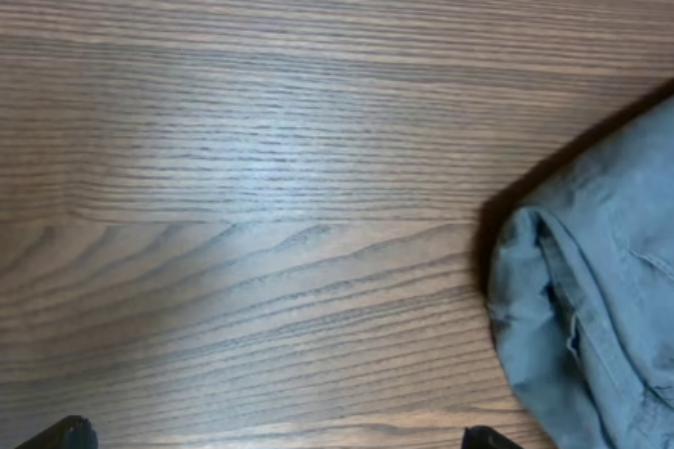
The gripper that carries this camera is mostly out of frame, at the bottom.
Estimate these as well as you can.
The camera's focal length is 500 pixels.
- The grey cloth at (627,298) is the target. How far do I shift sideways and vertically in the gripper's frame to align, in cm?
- Right 20.3 cm / down 7.0 cm.
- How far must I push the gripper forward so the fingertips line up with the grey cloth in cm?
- 18.1 cm.
